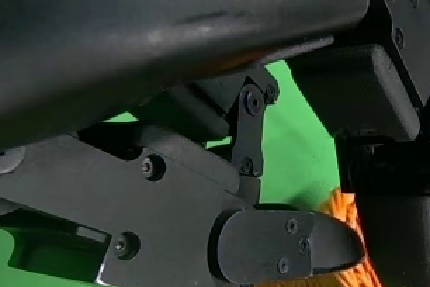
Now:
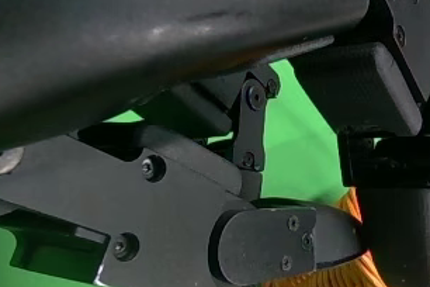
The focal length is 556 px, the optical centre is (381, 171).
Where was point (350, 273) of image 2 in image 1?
[328, 282]
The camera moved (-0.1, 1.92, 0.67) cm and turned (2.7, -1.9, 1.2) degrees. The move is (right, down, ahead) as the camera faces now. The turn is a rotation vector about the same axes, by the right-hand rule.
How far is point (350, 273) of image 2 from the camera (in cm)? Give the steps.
Same point in image 1: (328, 282)
Lens distortion: small
With the camera's turn undone = (328, 282) rotated by (-2.7, 1.9, -1.2) degrees = (349, 310)
Disparity in y = 310 - 273 = 37 px
Pixels from centre = 310 - 171 = 139 px
Depth = (focal length * move down - pixels from centre * move ahead) / disparity = (556 * 1.92 - 139 * 0.67) / 37 = (1067.52 - 93.13) / 37 = 974.39 / 37 = 26.3 cm
